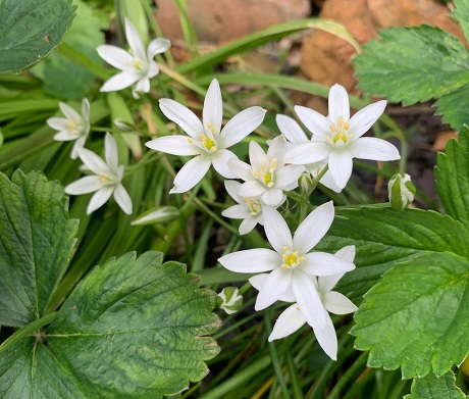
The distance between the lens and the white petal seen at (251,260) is 27.2 cm.
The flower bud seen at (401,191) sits 27.2 cm from the camera.
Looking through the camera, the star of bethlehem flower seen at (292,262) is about 27.4 cm away.
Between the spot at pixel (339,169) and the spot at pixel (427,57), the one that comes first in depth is the spot at pixel (339,169).
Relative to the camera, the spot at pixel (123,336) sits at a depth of 28.3 cm.
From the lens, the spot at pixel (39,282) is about 29.4 cm away.
